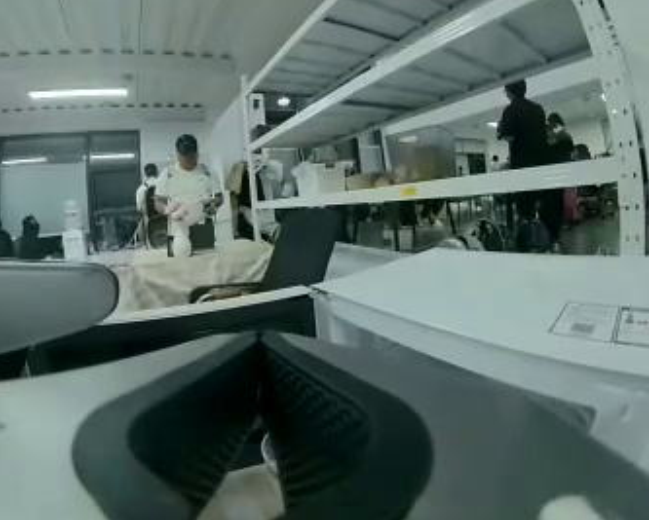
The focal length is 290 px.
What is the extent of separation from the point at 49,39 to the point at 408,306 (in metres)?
3.568

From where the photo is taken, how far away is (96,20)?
60.43 inches

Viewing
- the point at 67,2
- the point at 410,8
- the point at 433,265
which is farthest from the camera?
the point at 67,2

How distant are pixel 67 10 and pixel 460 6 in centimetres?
292.8

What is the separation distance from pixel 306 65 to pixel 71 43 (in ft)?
8.379

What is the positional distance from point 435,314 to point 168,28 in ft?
10.567

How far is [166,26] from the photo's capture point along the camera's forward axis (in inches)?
76.28

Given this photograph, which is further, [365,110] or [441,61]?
[365,110]

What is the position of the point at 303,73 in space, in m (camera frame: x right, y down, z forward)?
(-0.105, -1.167, 1.605)

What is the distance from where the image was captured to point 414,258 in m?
0.483

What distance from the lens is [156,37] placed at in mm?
2090

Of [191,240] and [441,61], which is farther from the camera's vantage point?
[191,240]

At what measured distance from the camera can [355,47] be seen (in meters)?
1.369

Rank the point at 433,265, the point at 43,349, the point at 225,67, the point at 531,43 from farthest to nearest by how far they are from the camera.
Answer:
the point at 225,67 > the point at 531,43 > the point at 433,265 > the point at 43,349

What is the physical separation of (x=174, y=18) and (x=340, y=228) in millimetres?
2659

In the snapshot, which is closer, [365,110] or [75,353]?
[75,353]

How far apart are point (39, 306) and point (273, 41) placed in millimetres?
3189

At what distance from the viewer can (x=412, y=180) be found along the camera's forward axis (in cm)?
123.2

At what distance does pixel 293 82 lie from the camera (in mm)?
1740

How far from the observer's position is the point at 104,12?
4.837 ft

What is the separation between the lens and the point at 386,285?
35.7 cm

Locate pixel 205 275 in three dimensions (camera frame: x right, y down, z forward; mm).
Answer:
(-597, 95, 1435)

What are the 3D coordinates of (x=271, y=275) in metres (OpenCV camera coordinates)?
(-0.217, 0.069, 1.231)
